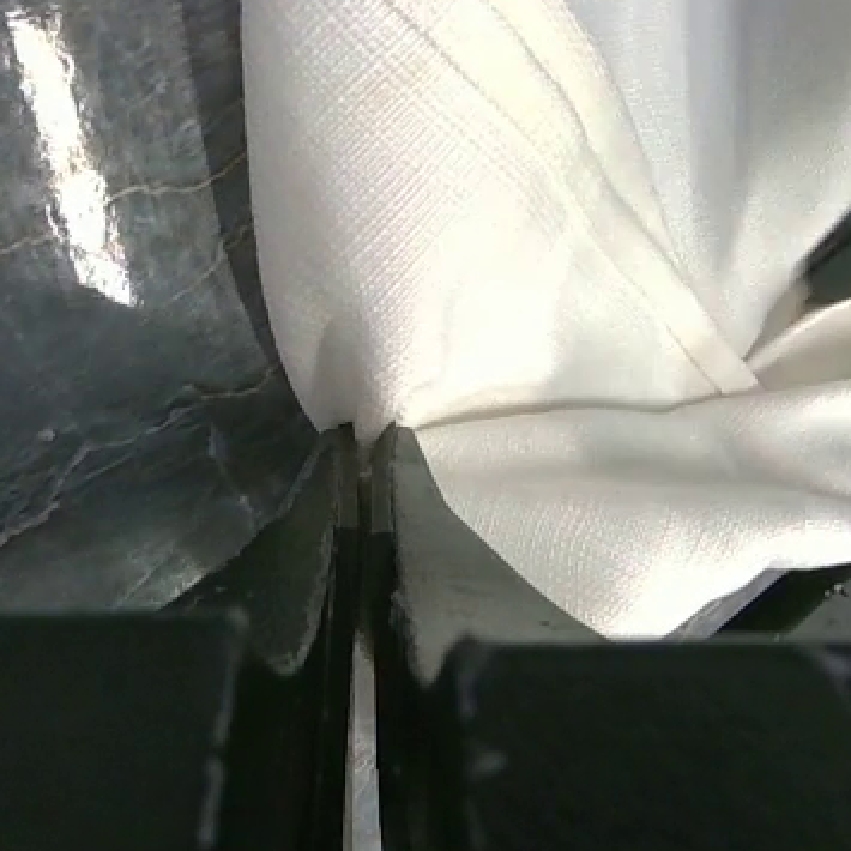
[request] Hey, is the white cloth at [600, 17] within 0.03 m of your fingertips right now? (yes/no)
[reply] No.
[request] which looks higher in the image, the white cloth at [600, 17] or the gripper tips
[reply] The white cloth at [600, 17].
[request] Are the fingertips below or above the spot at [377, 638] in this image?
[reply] Above.
